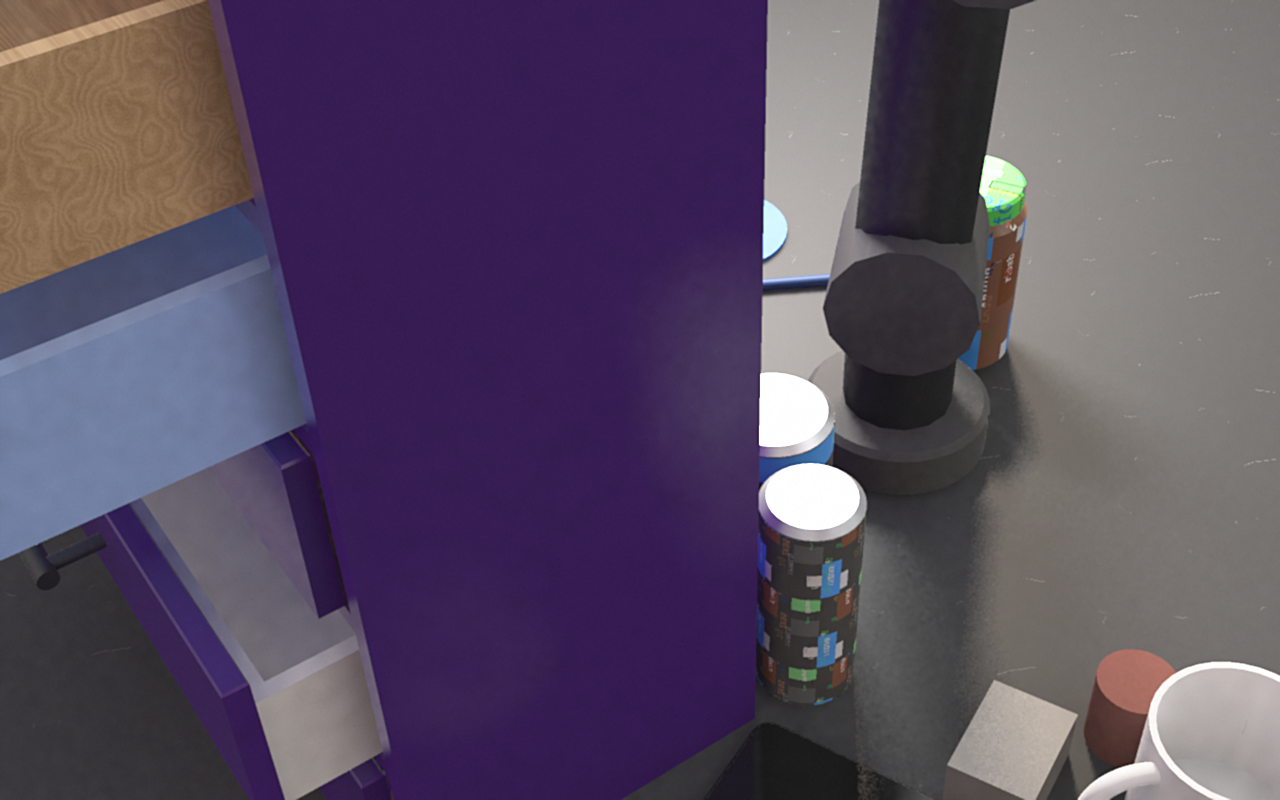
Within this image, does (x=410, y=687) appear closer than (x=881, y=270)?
Yes

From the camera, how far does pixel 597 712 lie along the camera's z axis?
758mm

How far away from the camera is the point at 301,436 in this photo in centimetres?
58.7

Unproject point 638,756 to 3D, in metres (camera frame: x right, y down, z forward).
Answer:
(-0.001, 0.178, 0.801)

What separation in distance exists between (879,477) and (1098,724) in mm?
208

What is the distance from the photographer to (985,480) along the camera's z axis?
97.7 cm

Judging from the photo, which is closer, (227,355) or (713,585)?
(227,355)

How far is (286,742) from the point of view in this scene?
66.8 centimetres

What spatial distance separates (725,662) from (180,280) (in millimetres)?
329

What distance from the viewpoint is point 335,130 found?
1.634 ft

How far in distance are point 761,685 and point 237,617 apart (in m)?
0.28

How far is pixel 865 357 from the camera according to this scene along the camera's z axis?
0.91 metres

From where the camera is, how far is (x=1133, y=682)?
2.630ft

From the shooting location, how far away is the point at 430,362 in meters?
0.57

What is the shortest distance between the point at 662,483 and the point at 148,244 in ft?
0.78

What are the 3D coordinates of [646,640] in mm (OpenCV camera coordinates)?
(3, 112, 750)

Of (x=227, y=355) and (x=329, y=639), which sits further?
(x=329, y=639)

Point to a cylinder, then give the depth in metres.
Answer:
(1123,704), 0.792 metres
